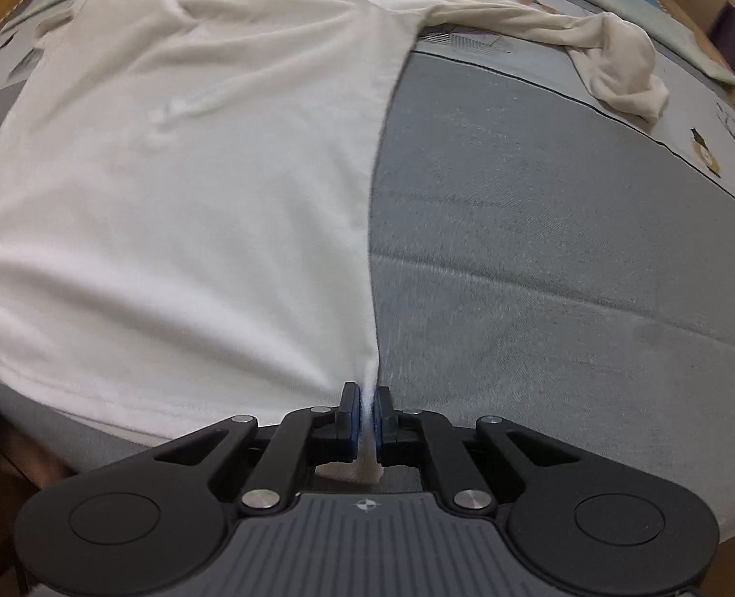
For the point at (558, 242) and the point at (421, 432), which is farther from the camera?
The point at (558, 242)
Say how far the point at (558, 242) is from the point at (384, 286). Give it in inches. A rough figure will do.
Roughly 4 inches
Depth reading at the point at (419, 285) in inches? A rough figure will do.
Roughly 7 inches
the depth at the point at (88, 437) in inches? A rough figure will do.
Roughly 5 inches
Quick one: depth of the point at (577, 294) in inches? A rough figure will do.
Roughly 7 inches
